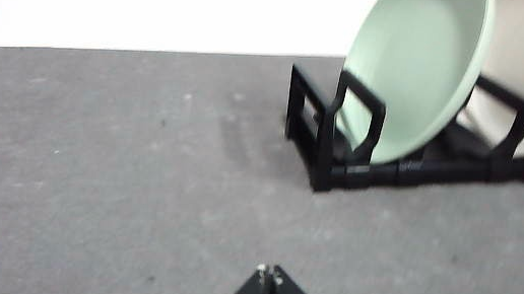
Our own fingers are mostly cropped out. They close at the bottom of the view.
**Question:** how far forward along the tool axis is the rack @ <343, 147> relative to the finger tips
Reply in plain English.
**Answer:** Roughly 29.8 cm ahead of the tips.

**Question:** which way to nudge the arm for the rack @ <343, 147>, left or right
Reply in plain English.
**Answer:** I'd say right.

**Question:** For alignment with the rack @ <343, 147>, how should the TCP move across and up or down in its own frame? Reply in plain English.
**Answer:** It's 6.9 cm to the right and 4.2 cm down in the gripper's frame.

